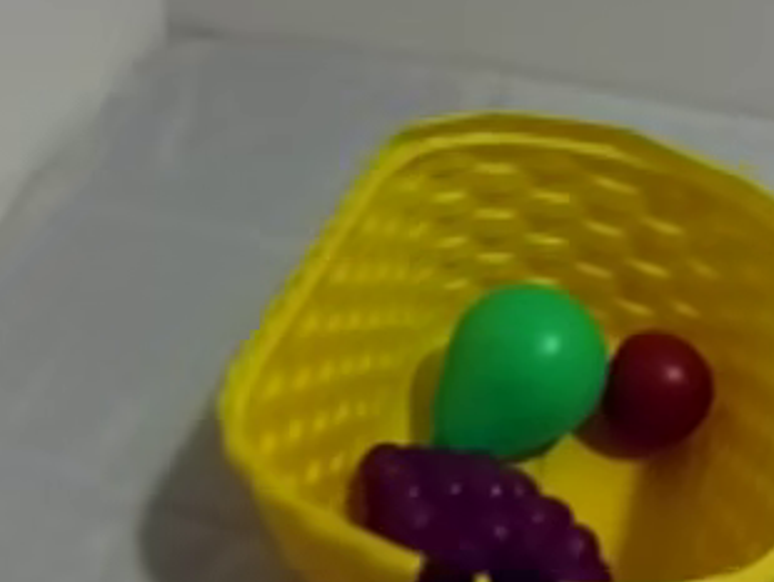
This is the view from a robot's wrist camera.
- To grasp the small red fruit, what opening width is needed? Use cm.
- 4.7 cm.
- Tell me the distance from the viewpoint to the green pear. Use cm.
- 39.8 cm.
